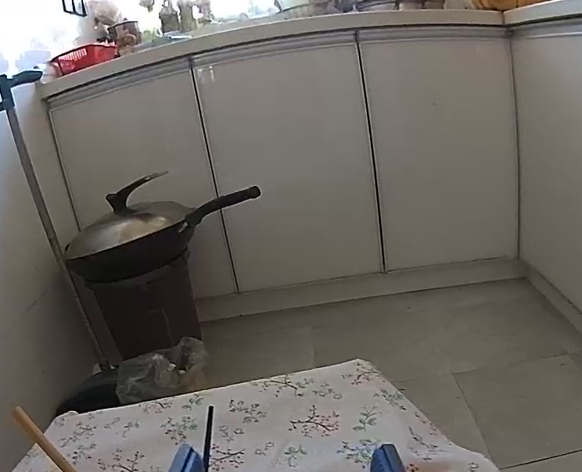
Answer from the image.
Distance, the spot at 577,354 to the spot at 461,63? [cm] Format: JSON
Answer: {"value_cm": 76.6}
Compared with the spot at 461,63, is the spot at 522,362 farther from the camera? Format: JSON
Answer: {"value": false}
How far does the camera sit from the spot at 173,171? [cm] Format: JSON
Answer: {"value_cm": 121.2}
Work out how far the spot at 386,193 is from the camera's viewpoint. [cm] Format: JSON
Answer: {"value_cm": 124.7}
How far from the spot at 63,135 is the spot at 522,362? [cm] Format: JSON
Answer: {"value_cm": 126.3}
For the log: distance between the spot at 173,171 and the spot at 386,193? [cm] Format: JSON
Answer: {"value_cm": 55.0}
